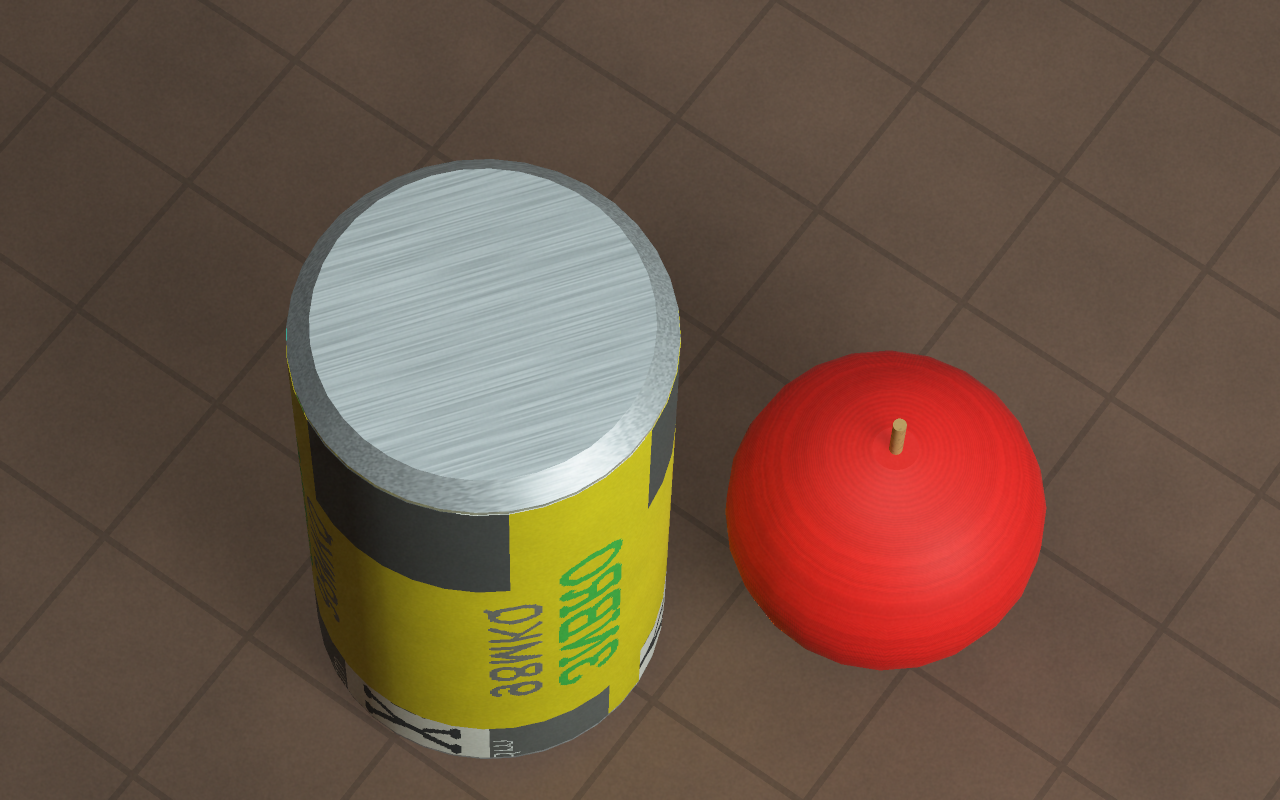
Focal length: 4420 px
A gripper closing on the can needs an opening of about 6 centimeters.
